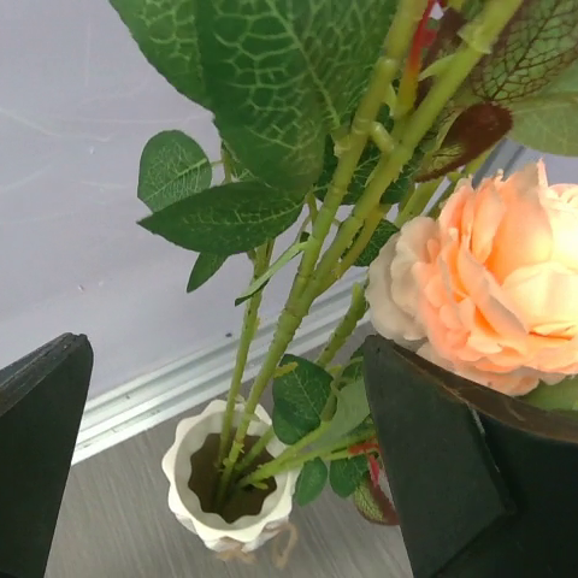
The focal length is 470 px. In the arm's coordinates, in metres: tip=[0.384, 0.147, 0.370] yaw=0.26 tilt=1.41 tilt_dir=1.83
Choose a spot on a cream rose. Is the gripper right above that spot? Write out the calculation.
Cream rose: pixel (506, 282)
Going straight down, the gripper lands at: (226, 445)
Error right in the picture ≈ 0.064 m
Error up in the picture ≈ -0.006 m (measured parallel to the ground, though from here the point appears above the landing spot)
Picture right, in the arm's axes = (cos(yaw), sin(yaw)) = (cos(0.26), sin(0.26)) = (0.966, 0.257)
Picture up, in the arm's axes = (-sin(yaw), cos(yaw)) = (-0.257, 0.966)
Move = error right × picture right + error up × picture up = 0.064 × (0.966, 0.257) + (-0.006) × (-0.257, 0.966) = (0.063, 0.011) m
Target = tip + move = (0.384, 0.147) + (0.063, 0.011) = (0.447, 0.158) m
Distance to move = √(0.063² + 0.011²) = 0.064 m
Lined up (within 0.02 m)? 0.064 ≥ 0.02, so no
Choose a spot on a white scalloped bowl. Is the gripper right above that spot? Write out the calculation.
White scalloped bowl: pixel (247, 532)
Going straight down, the gripper lands at: (226, 445)
Error right in the picture ≈ 0.010 m
Error up in the picture ≈ -0.044 m
Picture right, in the arm's axes = (cos(yaw), sin(yaw)) = (cos(0.26), sin(0.26)) = (0.966, 0.257)
Picture up, in the arm's axes = (-sin(yaw), cos(yaw)) = (-0.257, 0.966)
Move = error right × picture right + error up × picture up = 0.010 × (0.966, 0.257) + (-0.044) × (-0.257, 0.966) = (0.021, -0.040) m
Target = tip + move = (0.384, 0.147) + (0.021, -0.040) = (0.405, 0.107) m
Distance to move = √(0.021² + (-0.040)²) = 0.045 m
Lined up (within 0.02 m)? 0.045 ≥ 0.02, so no
